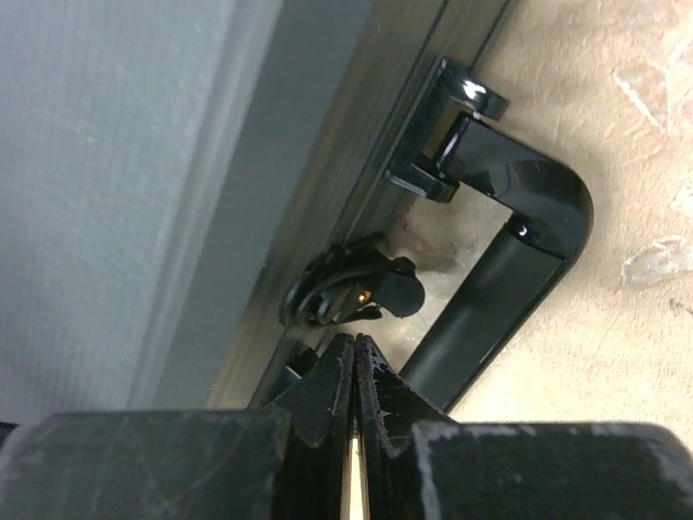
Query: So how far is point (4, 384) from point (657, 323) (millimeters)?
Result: 245 millimeters
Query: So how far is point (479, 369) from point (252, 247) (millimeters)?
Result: 102 millimeters
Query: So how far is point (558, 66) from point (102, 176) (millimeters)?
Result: 139 millimeters
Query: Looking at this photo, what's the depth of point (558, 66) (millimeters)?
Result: 148 millimeters
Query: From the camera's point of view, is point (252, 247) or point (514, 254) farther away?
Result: Point (514, 254)
